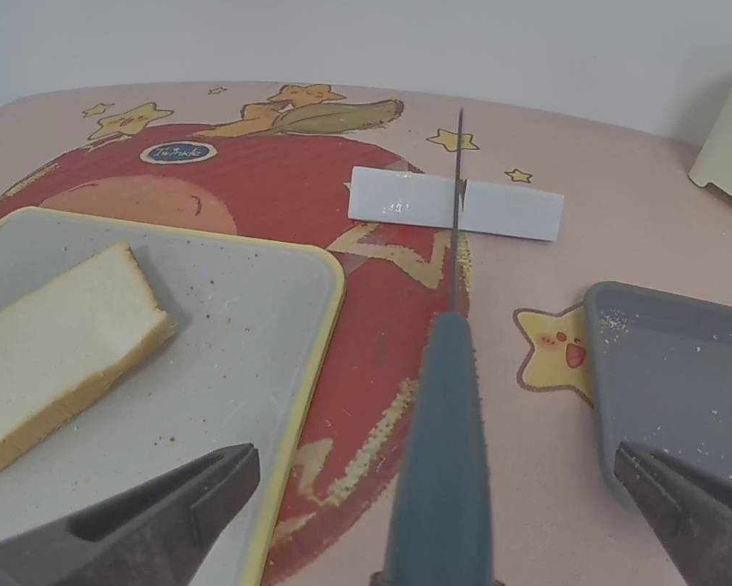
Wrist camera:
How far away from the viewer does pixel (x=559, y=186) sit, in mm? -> 237 millimetres.
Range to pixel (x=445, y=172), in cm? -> 24.7 centimetres.
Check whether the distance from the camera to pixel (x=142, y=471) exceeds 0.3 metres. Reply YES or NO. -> NO.
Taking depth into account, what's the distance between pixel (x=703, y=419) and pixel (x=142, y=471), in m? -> 0.210 metres.
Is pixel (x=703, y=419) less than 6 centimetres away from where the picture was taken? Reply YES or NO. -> NO.
